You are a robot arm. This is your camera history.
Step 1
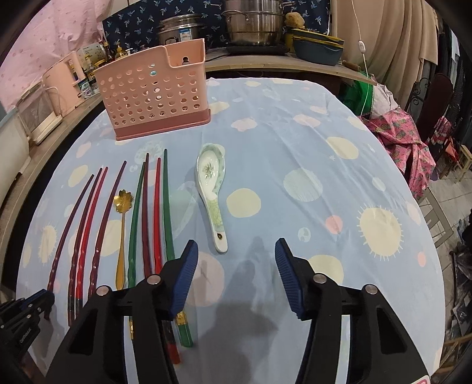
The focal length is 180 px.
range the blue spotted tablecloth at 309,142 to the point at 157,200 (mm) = 214
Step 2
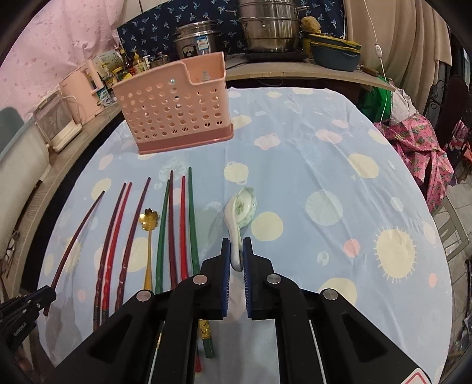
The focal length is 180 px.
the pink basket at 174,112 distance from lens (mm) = 249
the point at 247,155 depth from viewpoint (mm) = 261
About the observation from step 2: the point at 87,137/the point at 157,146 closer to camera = point at 157,146
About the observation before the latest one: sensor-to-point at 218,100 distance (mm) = 341
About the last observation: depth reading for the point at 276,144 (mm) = 269
